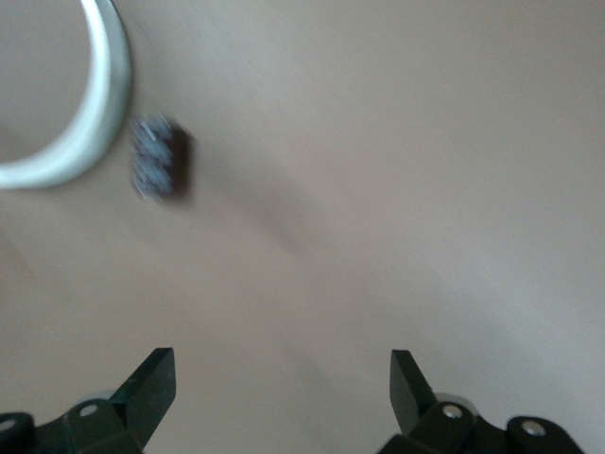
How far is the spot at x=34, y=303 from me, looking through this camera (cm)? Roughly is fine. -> That's 28cm.
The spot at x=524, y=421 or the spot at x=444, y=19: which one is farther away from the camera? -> The spot at x=444, y=19 sits farther back.
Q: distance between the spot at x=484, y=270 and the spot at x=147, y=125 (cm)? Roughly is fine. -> Around 24cm.
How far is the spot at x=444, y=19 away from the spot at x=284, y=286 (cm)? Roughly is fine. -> Best guess: 20cm.
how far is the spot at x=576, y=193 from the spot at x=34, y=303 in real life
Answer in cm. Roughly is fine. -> The distance is about 39cm.
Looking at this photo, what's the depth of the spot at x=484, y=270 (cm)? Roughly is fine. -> Somewhere near 25cm.
